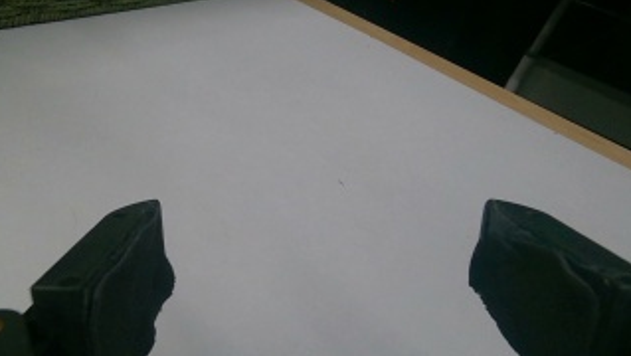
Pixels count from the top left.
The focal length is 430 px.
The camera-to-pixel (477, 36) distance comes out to 1.601 m.
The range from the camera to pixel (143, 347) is 0.077 m.
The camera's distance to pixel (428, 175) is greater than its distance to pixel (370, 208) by 0.041 m.
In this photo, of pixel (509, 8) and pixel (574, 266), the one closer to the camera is pixel (574, 266).
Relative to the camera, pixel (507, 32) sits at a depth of 1.525 m.
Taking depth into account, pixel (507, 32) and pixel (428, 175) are 1.447 m apart.
